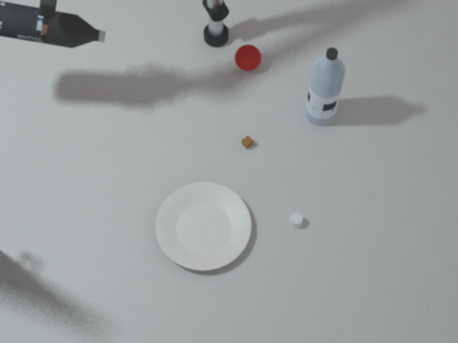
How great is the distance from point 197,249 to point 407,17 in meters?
1.004

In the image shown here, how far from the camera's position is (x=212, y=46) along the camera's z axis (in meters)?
2.561

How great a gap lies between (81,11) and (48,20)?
573 mm

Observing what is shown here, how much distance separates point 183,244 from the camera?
2.273 m

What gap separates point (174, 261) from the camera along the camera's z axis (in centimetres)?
222.9

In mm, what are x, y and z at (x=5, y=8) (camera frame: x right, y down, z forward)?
(-560, -408, 2110)

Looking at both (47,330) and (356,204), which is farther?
(356,204)

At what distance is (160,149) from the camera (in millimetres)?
2406

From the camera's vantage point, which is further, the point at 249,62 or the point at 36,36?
the point at 249,62

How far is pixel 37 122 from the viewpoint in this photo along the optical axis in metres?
2.444

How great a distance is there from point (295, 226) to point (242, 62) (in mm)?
525

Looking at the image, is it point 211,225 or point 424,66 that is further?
point 424,66

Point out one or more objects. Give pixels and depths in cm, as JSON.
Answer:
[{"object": "bottle", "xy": [325, 88], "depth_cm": 226.4}]

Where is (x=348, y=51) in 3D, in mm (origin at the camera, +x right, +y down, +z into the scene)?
(362, -367, 2562)

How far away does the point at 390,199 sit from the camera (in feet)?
7.677

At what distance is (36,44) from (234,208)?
0.816 meters

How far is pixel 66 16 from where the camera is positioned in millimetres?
2152

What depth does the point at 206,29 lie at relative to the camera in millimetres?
2552
